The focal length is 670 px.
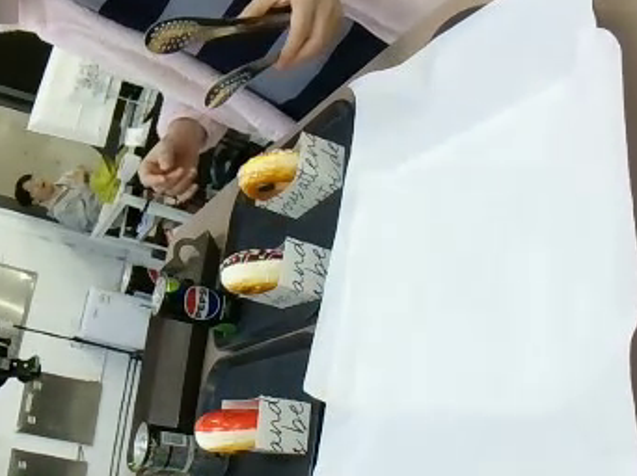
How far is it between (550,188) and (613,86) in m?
0.082

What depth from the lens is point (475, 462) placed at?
398mm

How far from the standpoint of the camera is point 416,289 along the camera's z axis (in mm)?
499

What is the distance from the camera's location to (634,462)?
0.279m

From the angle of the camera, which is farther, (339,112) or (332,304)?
(339,112)

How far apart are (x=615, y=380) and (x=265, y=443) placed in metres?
0.373

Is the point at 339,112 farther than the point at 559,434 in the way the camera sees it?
Yes

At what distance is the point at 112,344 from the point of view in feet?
14.898

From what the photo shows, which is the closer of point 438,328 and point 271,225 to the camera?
point 438,328

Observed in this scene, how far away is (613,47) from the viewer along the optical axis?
0.370 m

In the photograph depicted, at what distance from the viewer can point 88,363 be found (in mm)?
4625

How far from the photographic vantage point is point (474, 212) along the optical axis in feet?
1.564

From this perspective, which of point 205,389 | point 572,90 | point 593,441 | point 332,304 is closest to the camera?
point 593,441

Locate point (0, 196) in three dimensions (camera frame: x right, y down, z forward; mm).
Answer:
(-2554, -394, 5050)

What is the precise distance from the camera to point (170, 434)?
977mm

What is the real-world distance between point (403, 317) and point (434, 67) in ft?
0.728

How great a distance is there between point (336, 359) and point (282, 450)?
0.418 ft

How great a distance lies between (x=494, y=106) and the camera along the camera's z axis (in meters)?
0.497

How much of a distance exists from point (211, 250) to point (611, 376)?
81.0cm

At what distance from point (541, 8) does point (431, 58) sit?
13.0cm

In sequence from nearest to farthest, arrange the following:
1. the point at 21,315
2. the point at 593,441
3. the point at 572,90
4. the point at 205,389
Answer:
the point at 593,441 → the point at 572,90 → the point at 205,389 → the point at 21,315

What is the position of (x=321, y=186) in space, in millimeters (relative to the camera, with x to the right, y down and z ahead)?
(3, -57, 741)

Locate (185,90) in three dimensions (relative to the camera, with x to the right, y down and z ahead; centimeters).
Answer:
(-18.0, -20.5, 90.0)
